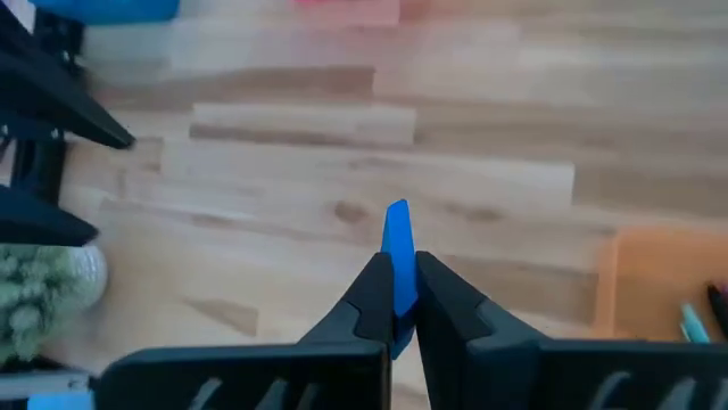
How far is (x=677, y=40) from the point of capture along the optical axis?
296 millimetres

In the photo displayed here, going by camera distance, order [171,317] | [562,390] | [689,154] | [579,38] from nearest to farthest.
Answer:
[562,390]
[689,154]
[579,38]
[171,317]

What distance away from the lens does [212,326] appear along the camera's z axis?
0.422m

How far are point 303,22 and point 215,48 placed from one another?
4.76 inches

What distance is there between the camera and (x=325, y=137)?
39.2cm

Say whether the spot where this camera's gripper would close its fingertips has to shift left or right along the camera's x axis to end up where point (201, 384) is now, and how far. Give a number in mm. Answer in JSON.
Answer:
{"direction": "left", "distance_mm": 27}

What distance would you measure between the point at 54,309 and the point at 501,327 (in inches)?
19.66

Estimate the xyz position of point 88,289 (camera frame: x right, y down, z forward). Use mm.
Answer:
(-338, 99, 437)

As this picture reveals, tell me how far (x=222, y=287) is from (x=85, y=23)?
43.4 centimetres

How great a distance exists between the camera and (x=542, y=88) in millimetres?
327

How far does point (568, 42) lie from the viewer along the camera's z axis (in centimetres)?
32.2

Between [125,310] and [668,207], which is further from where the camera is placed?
[125,310]

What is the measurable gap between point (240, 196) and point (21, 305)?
24.4 centimetres

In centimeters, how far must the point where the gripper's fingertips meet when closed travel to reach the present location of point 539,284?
25.2

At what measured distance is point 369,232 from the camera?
36.9cm

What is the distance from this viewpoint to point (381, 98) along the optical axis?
14.75 inches

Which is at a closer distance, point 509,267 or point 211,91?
point 509,267

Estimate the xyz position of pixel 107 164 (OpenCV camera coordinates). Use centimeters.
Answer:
(-35.7, -5.7, 49.6)

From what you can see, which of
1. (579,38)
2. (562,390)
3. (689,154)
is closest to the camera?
(562,390)

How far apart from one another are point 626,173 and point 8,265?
1.949 feet

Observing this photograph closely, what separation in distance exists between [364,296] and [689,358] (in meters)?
0.052

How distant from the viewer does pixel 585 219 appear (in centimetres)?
30.9

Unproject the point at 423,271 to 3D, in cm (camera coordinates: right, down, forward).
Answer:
(1.3, 1.6, 9.1)

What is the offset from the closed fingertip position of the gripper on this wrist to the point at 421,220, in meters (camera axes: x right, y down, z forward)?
(0.037, -0.006, 0.244)

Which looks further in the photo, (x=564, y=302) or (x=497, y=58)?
(x=497, y=58)

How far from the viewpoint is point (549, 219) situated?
318mm

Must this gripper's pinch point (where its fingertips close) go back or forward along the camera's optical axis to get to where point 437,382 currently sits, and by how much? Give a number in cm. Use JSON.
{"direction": "back", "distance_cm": 3.4}
